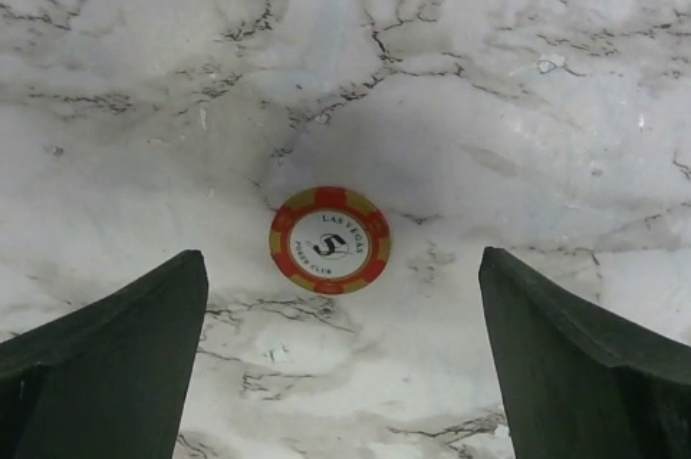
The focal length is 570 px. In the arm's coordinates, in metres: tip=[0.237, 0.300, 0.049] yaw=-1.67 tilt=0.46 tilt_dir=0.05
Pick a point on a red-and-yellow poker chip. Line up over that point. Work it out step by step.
Red-and-yellow poker chip: at (328, 234)
Spot straight below the gripper: (354, 206)
Error right in the picture ≈ -0.009 m
Error up in the picture ≈ -0.011 m
Picture right, in the arm's axes = (cos(yaw), sin(yaw)) = (cos(-1.67), sin(-1.67)) = (-0.099, -0.995)
Picture up, in the arm's axes = (-sin(yaw), cos(yaw)) = (0.995, -0.099)
Move = error right * picture right + error up * picture up = -0.009 * (-0.099, -0.995) + (-0.011) * (0.995, -0.099) = (-0.010, 0.010) m
New position = tip + move = (0.237, 0.300) + (-0.010, 0.010) = (0.227, 0.310) m
Length of the move = sqrt((-0.010)^2 + 0.010^2) = 0.014 m
Lined up before moving (within 0.02 m)? 0.014 < 0.02, so yes
